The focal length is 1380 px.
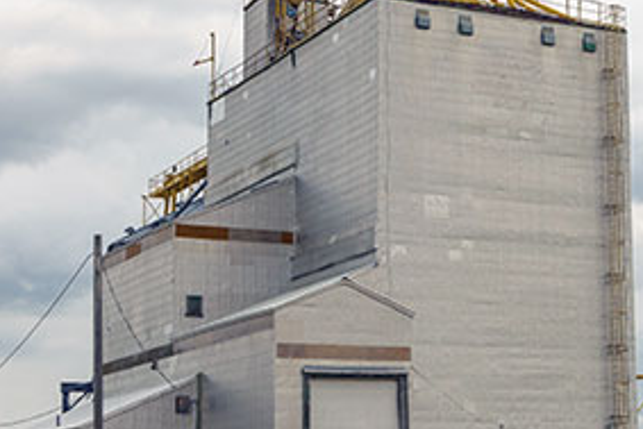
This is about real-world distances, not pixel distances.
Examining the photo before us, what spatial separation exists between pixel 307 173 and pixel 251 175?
5.72m

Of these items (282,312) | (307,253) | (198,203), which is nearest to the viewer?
(282,312)

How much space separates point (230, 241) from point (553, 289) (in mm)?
13386

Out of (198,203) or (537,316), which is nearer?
(537,316)

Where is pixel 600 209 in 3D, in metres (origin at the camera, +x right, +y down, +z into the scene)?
(10.45, -0.17, 51.27)

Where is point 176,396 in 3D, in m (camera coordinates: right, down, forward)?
(-5.14, 6.43, 49.47)

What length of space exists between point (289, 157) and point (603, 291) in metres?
13.8

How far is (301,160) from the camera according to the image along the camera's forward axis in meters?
54.8

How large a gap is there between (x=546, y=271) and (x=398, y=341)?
22.1ft

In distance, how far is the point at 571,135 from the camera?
2020 inches

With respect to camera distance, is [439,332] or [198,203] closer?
[439,332]

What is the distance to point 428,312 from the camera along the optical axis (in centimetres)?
4778

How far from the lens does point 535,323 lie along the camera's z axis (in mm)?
49297

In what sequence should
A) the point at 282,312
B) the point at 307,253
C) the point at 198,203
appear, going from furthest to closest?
the point at 198,203, the point at 307,253, the point at 282,312

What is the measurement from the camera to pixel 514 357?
160 feet

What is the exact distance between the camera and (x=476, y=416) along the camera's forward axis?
1867 inches

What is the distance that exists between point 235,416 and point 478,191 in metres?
11.8

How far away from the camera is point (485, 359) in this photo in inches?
1895

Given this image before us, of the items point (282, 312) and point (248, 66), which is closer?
point (282, 312)

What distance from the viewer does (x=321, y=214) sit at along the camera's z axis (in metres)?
53.0

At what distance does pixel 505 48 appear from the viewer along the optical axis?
50799mm

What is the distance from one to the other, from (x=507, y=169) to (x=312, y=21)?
14.1 m

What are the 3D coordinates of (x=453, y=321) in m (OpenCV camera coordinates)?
(4.59, 3.72, 48.06)
